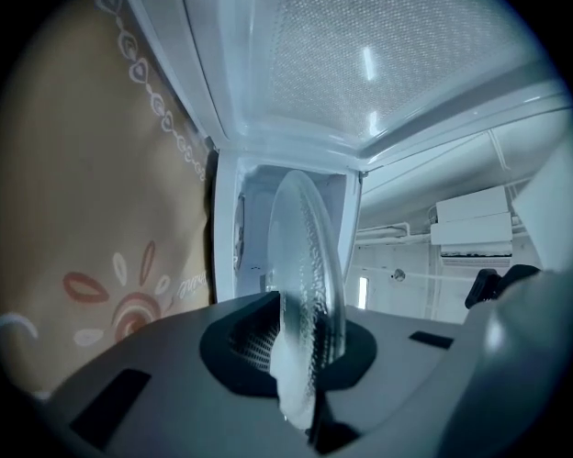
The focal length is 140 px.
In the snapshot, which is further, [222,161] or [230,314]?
[222,161]

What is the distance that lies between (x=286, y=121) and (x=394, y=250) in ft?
11.385

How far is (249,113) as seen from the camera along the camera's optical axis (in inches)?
4.12

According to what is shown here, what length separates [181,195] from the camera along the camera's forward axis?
122 millimetres

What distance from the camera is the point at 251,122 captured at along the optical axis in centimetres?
11.7

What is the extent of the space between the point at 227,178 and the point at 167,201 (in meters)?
0.093

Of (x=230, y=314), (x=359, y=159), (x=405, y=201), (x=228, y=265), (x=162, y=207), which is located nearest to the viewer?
(x=230, y=314)

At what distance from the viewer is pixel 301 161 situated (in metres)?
0.190

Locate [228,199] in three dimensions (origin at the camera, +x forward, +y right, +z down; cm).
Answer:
(18.2, -8.1, -4.1)

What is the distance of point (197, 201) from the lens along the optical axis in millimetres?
164

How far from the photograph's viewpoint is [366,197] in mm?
1764

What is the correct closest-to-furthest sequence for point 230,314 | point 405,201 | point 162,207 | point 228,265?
point 230,314 < point 162,207 < point 228,265 < point 405,201

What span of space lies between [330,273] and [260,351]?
7.9cm

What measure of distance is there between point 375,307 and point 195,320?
3921 mm

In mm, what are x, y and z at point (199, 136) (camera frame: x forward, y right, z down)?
(136, -108, -116)

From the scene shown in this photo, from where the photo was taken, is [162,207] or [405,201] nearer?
[162,207]

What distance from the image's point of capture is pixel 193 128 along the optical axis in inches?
4.60

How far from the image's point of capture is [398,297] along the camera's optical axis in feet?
7.395

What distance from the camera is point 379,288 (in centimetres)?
276.0

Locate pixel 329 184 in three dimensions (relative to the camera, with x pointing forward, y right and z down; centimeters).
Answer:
(26.9, 8.7, -9.2)

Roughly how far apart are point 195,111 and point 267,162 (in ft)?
0.391

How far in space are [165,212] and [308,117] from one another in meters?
0.158

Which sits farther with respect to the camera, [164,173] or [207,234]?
[207,234]
